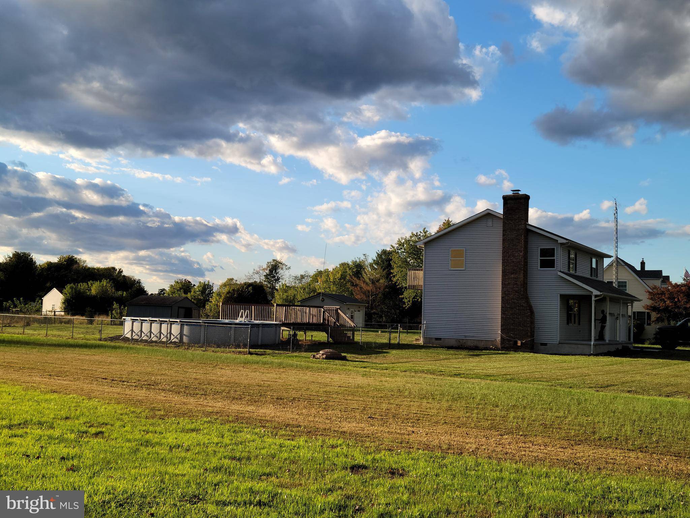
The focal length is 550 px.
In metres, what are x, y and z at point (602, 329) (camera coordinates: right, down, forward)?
(16.88, 4.65, 36.25)

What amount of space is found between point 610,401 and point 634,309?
1633 inches

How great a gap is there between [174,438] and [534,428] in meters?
6.37

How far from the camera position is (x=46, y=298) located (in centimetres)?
7856

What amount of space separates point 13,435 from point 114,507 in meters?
3.51

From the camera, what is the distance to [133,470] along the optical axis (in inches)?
246

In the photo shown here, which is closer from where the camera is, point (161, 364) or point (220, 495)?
point (220, 495)

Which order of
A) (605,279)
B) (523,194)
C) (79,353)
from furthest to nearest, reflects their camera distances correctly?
(605,279), (523,194), (79,353)

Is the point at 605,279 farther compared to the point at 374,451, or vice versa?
the point at 605,279

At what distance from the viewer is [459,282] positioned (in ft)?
114

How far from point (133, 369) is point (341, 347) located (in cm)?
1374

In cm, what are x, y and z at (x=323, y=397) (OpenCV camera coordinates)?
(-49, 319, 1280)

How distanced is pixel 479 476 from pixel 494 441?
7.52ft

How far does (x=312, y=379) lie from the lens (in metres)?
16.2

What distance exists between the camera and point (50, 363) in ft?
60.5

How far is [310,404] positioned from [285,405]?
0.53 meters

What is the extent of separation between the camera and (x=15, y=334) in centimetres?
3095

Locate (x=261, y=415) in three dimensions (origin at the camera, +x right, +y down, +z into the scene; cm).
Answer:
(-153, 286, 1014)

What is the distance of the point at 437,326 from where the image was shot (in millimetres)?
35125

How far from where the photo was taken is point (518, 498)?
19.6 ft

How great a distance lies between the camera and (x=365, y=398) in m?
12.9

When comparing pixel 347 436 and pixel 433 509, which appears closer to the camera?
pixel 433 509

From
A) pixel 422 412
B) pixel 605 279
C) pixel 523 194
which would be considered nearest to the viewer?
pixel 422 412
